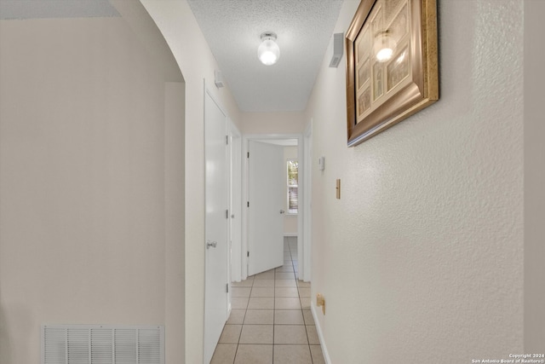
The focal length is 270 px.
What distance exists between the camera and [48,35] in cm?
165

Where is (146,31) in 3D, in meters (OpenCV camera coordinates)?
(-0.58, -0.70, 1.25)

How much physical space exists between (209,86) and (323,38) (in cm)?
92

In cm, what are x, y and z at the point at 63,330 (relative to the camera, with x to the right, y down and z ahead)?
(-129, 92, 166)

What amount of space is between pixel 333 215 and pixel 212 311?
1.24m

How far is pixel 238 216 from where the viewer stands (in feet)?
12.1

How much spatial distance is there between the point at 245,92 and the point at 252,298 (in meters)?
2.41

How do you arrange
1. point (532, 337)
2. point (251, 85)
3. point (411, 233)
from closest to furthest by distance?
point (532, 337)
point (411, 233)
point (251, 85)

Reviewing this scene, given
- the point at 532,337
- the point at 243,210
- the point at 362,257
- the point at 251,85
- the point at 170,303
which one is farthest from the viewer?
the point at 243,210

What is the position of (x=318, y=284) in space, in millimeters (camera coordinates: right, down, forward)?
(427, 957, 2516)

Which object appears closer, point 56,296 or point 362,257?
point 362,257

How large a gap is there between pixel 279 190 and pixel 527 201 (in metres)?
4.01

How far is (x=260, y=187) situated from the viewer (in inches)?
159

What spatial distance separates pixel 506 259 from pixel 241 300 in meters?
3.10

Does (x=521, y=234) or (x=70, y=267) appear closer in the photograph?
(x=521, y=234)

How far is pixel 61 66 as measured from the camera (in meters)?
1.64

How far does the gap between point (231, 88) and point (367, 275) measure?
243 cm

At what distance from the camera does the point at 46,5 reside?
5.04 ft

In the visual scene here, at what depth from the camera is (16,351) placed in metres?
1.66

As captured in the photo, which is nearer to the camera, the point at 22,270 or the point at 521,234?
the point at 521,234

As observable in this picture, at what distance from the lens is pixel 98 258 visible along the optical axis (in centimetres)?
166

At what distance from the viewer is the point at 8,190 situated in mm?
1641

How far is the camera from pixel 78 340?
1663 millimetres
